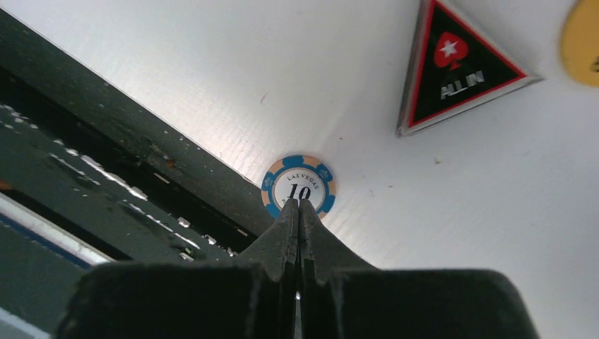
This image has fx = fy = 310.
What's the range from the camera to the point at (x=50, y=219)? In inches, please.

It's roughly 6.8 inches from the lens.

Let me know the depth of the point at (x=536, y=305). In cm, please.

Close to 18.6 centimetres.

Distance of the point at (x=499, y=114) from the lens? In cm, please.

The point at (x=499, y=114) sits about 15.2 centimetres away.

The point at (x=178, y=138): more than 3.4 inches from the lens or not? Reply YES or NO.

YES

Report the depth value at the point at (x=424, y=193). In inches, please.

It's 6.5 inches away.

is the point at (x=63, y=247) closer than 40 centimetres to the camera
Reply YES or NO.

YES

